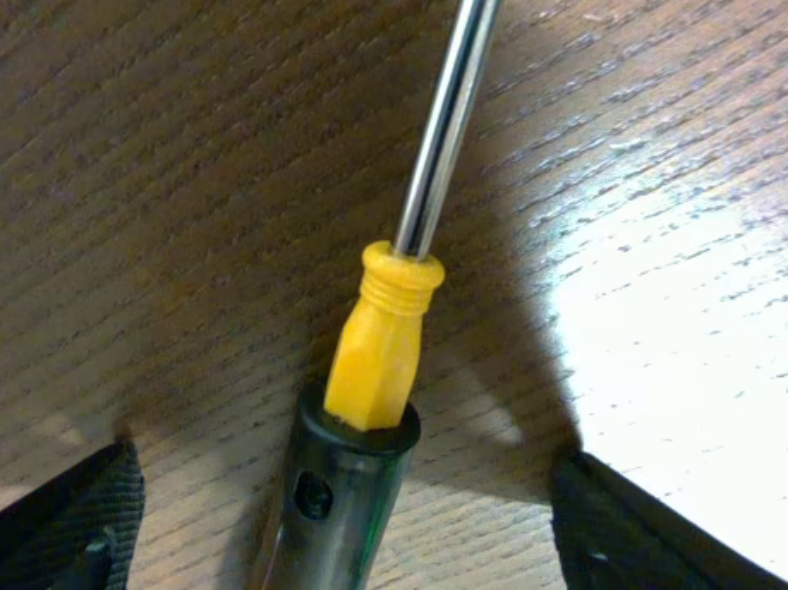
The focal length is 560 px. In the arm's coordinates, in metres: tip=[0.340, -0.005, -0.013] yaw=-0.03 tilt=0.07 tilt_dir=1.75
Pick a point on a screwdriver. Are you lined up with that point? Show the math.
Screwdriver: at (356, 419)
Going straight down, the gripper lands at: (345, 480)
Gap right in the picture ≈ 0.001 m
Gap up in the picture ≈ 0.022 m
Picture right, in the arm's axes = (cos(yaw), sin(yaw)) = (cos(-0.03), sin(-0.03)) = (1.000, -0.030)
Picture up, in the arm's axes = (-sin(yaw), cos(yaw)) = (0.030, 1.000)
Move = gap right × picture right + gap up × picture up = 0.001 × (1.000, -0.030) + 0.022 × (0.030, 1.000) = (0.002, 0.022) m
New position = tip + move = (0.340, -0.005) + (0.002, 0.022) = (0.342, 0.017) m
Length of the move = √(0.002² + 0.022²) = 0.022 m
Lined up (within 0.02 m)? 0.022 ≥ 0.02, so no
